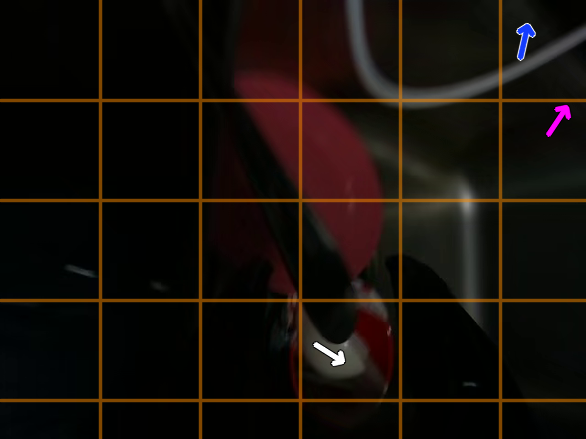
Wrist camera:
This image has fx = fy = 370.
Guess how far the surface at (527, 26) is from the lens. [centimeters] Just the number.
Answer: 29.2
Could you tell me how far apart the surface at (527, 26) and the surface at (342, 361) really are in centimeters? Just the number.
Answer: 30.5
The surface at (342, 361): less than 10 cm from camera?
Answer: No
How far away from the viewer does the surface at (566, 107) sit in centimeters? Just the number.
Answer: 37.5
